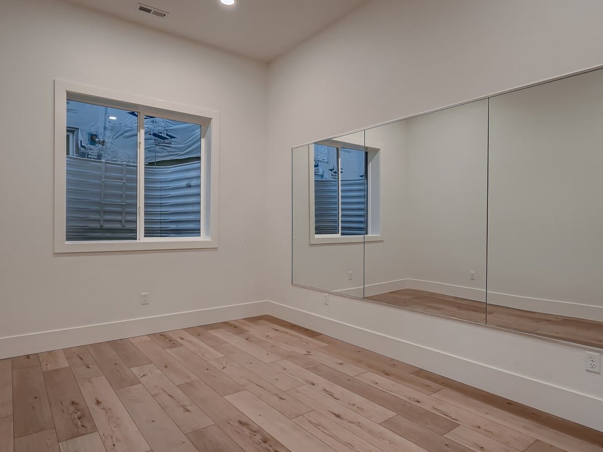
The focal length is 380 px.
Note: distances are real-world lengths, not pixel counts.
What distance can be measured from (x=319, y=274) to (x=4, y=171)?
2824 mm

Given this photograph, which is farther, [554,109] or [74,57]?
[74,57]

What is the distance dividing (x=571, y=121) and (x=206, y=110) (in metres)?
3.34

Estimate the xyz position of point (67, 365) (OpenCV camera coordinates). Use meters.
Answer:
(-1.78, 1.06, 2.98)

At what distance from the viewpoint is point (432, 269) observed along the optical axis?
2824 millimetres

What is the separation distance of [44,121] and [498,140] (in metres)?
3.54

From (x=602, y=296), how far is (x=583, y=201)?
51 centimetres

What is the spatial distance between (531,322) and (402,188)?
131 centimetres

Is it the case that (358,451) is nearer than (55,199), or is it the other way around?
(358,451)

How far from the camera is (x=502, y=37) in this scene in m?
2.38

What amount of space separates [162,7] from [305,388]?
3.40 m

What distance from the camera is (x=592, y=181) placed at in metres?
2.00

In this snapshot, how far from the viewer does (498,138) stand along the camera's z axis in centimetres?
240

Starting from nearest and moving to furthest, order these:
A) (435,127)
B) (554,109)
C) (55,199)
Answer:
(554,109), (435,127), (55,199)

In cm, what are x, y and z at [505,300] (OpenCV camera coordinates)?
(128, 46, 237)

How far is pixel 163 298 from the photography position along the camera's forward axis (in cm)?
392

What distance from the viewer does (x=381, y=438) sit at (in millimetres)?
1927

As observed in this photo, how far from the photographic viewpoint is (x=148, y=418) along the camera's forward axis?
7.12 ft

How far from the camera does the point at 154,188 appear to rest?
13.4 ft

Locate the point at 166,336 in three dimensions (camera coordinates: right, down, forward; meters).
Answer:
(-1.31, 1.07, 3.77)

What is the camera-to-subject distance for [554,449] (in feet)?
5.94

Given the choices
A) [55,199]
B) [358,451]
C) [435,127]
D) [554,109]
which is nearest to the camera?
[358,451]

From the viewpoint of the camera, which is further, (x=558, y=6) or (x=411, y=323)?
(x=411, y=323)
